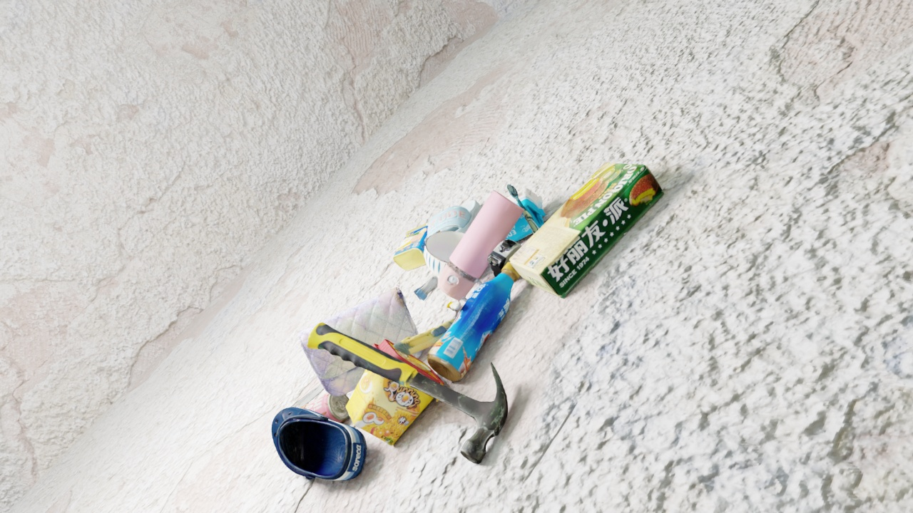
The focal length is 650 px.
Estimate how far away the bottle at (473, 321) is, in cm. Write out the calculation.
Edge pixels: (514, 269), (439, 374)
Physical span parallel to the image plane ≈ 20.6 cm
Span in pixels = √((514 - 439)² + (374 - 269)²) = 129 px
Distance from the camera = focal length × physical span / span in pixels = 650 × 20.6 / 129 = 103.8 cm
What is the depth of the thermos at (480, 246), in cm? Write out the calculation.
Edge pixels: (509, 199), (447, 296)
Physical span parallel to the image plane ≈ 20.2 cm
Span in pixels = √((509 - 447)² + (296 - 199)²) = 115 px
Distance from the camera = focal length × physical span / span in pixels = 650 × 20.2 / 115 = 114.2 cm
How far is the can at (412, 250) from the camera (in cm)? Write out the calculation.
Edge pixels: (411, 229), (411, 270)
Physical span parallel to the image plane ≈ 9.3 cm
Span in pixels = 270 - 229 = 41 px
Distance from the camera = focal length × physical span / span in pixels = 650 × 9.3 / 41 = 147.4 cm
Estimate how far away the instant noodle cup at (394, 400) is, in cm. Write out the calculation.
Edge pixels: (419, 359), (357, 429)
Physical span parallel to the image plane ≈ 14.3 cm
Span in pixels = √((419 - 357)² + (429 - 359)²) = 94 px
Distance from the camera = focal length × physical span / span in pixels = 650 × 14.3 / 94 = 98.9 cm
